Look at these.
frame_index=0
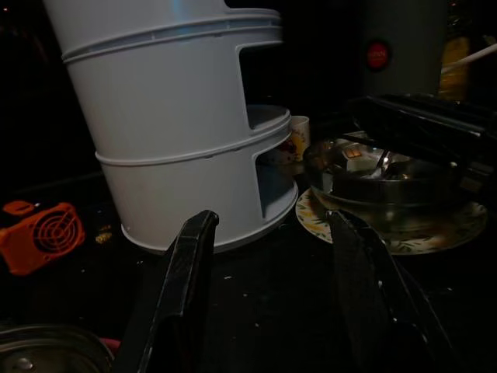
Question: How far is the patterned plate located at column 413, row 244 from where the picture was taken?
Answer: 11.3 inches.

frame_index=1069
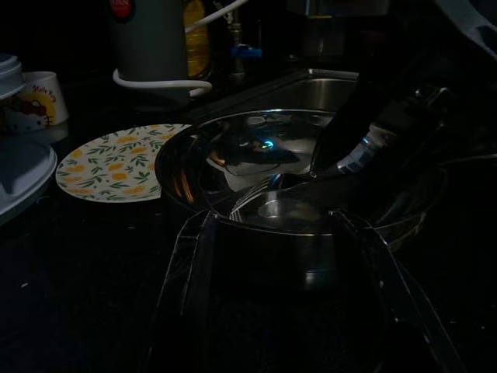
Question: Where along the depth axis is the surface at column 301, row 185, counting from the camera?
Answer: 8.5 inches.

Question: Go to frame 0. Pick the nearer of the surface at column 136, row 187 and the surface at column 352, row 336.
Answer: The surface at column 352, row 336.

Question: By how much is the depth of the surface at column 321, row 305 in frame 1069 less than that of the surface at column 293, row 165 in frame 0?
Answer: 11.8 inches.

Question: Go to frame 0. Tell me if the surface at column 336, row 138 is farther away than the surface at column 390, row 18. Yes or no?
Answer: No.

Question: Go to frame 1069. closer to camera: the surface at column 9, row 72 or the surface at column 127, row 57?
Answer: The surface at column 9, row 72.

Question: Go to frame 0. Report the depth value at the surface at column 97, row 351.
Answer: 6.9 inches.

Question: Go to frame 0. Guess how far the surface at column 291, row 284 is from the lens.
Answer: 10.9 inches.

